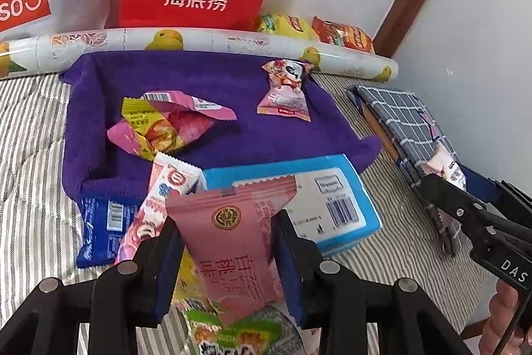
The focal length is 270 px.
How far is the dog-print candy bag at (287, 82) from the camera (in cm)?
37.6
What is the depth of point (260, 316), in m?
0.14
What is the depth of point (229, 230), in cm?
10.6
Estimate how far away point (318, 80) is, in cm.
47.6
